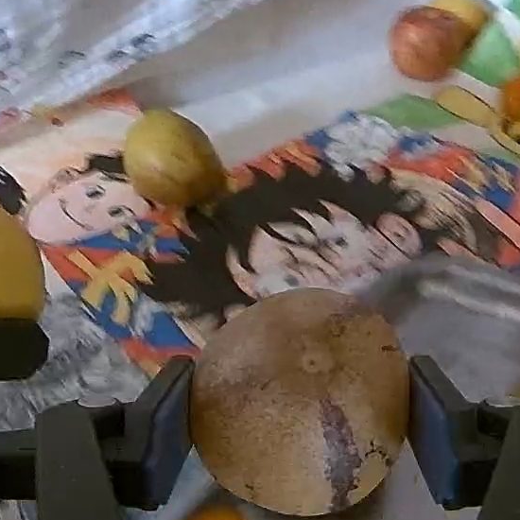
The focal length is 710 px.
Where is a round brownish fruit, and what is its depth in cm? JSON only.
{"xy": [301, 385], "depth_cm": 12.2}
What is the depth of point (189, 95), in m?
0.556
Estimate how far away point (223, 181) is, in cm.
43.2
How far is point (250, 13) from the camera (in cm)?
55.4
